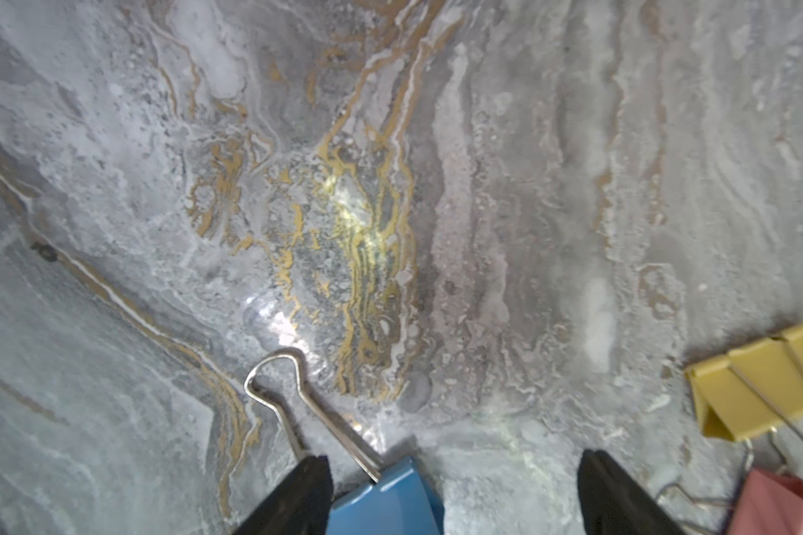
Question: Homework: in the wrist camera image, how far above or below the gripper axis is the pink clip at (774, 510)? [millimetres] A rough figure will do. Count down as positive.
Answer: +48

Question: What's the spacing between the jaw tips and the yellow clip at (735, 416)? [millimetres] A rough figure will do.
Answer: 98

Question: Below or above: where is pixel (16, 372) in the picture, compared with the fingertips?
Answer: Above

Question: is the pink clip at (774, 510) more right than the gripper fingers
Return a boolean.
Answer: True

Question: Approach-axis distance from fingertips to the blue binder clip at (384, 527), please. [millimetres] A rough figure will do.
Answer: 6

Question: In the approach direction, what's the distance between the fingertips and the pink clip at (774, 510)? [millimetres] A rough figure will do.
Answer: 16

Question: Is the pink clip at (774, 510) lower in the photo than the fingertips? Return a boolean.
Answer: True

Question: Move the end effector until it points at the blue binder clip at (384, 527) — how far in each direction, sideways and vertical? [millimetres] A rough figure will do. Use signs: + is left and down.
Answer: (+23, +39)

